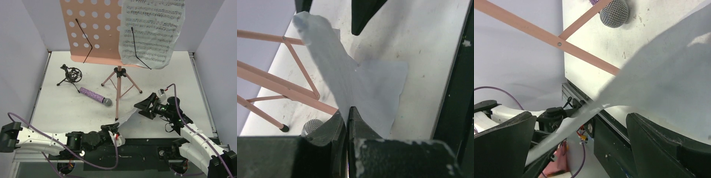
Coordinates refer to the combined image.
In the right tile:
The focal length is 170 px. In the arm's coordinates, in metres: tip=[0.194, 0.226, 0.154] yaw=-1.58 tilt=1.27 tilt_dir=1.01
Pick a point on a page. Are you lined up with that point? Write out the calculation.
Page: pixel (673, 78)
Going straight down, the gripper lands at: (699, 94)
Error right in the image ≈ -0.042 m
Error up in the image ≈ 0.009 m
Image right, in the arm's axes = (cos(yaw), sin(yaw)) = (cos(-1.58), sin(-1.58)) = (-0.009, -1.000)
Image up, in the arm's axes = (-sin(yaw), cos(yaw)) = (1.000, -0.009)
Move = error right × image right + error up × image up = -0.042 × (-0.009, -1.000) + 0.009 × (1.000, -0.009) = (0.009, 0.042) m
New position = tip + move = (0.194, 0.226) + (0.009, 0.042) = (0.203, 0.268) m
Length of the move = √(0.009² + 0.042²) = 0.043 m
Lined up (within 0.02 m)? 0.043 ≥ 0.02, so no
